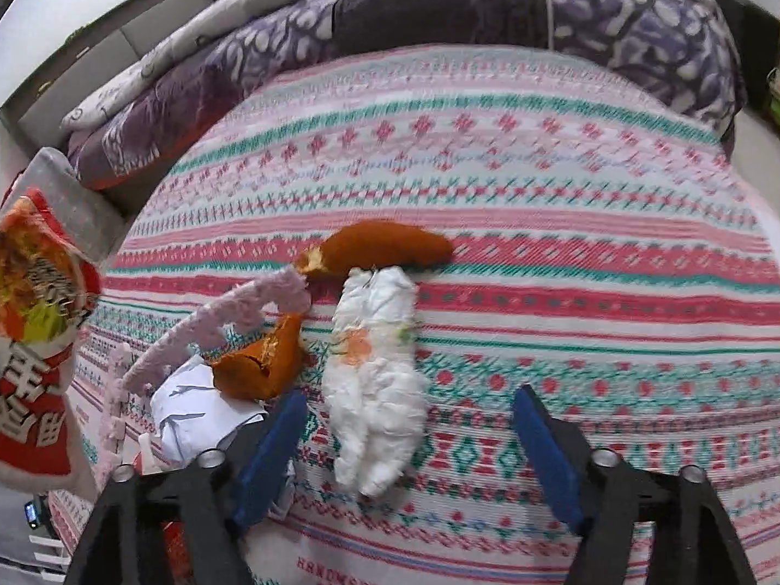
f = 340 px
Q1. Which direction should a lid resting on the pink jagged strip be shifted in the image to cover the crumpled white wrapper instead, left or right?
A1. right

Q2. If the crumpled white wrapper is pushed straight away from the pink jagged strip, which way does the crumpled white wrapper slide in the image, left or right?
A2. right

